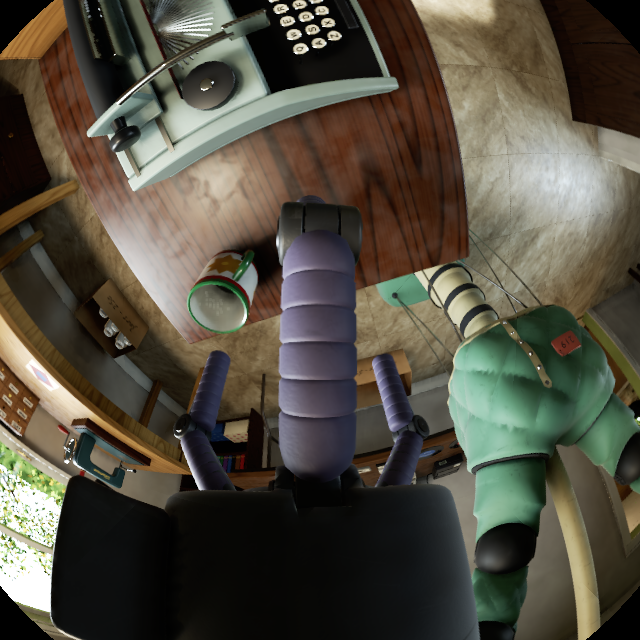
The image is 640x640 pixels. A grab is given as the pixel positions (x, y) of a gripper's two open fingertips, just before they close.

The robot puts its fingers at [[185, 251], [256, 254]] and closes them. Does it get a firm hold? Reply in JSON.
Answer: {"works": false, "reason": "slips"}

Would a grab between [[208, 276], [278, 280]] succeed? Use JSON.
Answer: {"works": false, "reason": "finger_hits_object"}

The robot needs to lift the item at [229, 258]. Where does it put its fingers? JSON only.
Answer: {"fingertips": [[196, 273], [254, 308]]}

